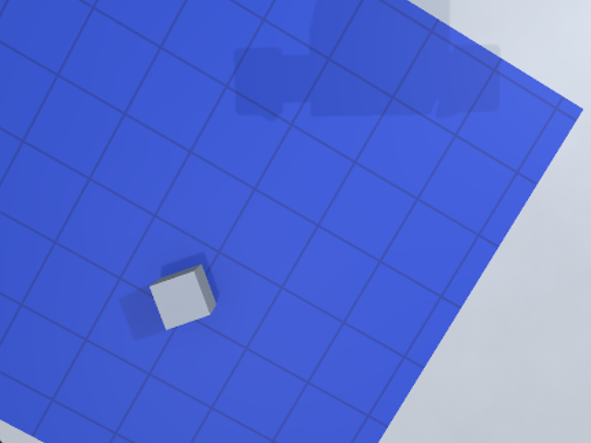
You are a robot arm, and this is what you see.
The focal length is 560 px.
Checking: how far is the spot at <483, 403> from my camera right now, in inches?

The depth is 16.9 in.

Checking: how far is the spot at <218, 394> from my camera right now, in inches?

The depth is 16.9 in.

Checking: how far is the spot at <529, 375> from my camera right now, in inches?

The depth is 16.9 in.

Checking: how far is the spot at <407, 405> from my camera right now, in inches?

The depth is 16.9 in.

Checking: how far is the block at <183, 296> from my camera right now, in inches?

The depth is 15.3 in.

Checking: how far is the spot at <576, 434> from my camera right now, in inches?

The depth is 17.0 in.

